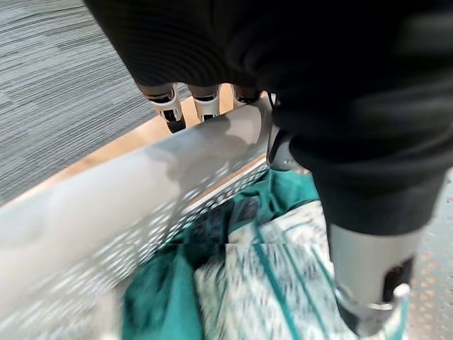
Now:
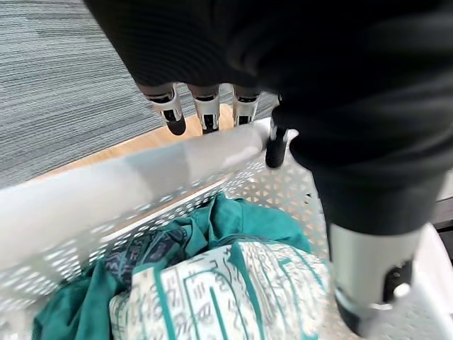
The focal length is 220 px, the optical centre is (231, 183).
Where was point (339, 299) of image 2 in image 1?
on the gripper
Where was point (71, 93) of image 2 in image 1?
[95, 99]
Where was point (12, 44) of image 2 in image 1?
[37, 62]
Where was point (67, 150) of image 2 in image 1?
hidden
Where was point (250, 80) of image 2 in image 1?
on the gripper
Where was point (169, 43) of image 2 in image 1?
on the gripper
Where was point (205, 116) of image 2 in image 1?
on the gripper
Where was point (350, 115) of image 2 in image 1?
on the gripper
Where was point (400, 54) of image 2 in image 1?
on the gripper
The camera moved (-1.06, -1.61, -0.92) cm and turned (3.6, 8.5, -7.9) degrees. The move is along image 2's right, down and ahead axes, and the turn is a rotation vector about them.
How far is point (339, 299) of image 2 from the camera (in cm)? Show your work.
Same point in image 1: it moves with the camera, so can't triangulate
Depth ≈ 7.3 cm
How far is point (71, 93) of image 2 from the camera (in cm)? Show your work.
Same point in image 1: (95, 99)
Lens distortion: small
With the camera's turn undone = (95, 99) rotated by (-3.6, -8.5, 7.9) degrees = (63, 85)
Shift in x = 63 − 71 = -8 px, too small to triangulate
Depth ≈ 59.2 cm
